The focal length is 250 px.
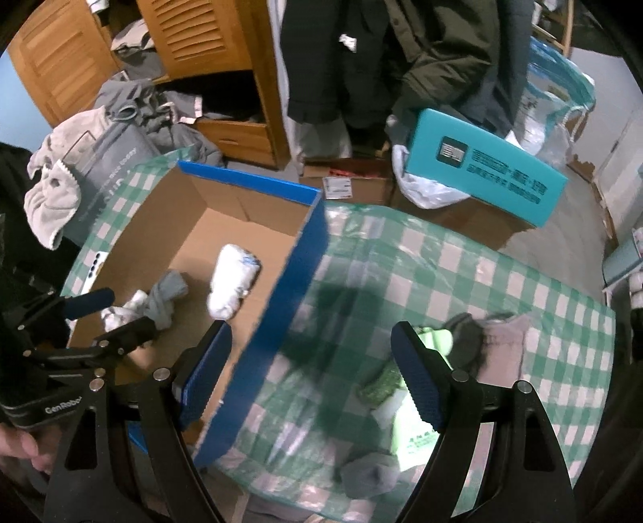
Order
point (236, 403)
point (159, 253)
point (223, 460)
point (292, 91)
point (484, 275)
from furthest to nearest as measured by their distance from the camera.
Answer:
point (292, 91) → point (159, 253) → point (484, 275) → point (223, 460) → point (236, 403)

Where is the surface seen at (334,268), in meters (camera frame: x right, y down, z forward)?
(0.028, 0.010, 0.310)

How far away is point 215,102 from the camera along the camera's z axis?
0.822 m

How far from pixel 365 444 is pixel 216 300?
24.2cm

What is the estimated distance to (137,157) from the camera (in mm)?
476

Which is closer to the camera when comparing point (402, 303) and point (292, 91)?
point (402, 303)

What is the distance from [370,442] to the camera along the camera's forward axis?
0.218 m

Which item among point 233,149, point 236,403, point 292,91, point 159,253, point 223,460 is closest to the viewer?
point 236,403

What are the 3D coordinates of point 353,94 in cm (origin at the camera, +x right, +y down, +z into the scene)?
(8.5, -33.6, 41.9)

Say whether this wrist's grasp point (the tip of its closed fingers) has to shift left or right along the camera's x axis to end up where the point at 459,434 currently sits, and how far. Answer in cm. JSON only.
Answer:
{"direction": "right", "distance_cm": 4.0}

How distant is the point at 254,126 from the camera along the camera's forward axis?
27.81 inches

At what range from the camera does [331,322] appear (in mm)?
276

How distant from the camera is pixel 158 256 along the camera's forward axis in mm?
318

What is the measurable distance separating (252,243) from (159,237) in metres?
0.142

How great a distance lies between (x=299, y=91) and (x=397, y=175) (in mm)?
268

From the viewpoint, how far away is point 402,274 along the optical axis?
0.969 ft

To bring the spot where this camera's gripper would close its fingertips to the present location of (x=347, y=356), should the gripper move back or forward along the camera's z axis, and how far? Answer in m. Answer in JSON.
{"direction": "forward", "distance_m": 0.127}

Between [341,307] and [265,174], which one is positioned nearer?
[341,307]

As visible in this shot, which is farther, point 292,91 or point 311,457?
point 292,91

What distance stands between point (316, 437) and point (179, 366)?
8.59 inches

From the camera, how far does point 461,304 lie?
0.278 m

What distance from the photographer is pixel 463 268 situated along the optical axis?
0.291m

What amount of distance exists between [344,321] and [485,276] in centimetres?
21.0

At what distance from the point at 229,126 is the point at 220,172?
633 mm

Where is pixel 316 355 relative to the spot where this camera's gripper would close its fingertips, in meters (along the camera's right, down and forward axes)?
(0.005, 0.070, 0.133)

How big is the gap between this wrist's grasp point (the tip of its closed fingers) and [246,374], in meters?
0.106

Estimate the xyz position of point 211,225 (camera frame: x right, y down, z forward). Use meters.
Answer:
(-0.157, -0.054, 0.368)
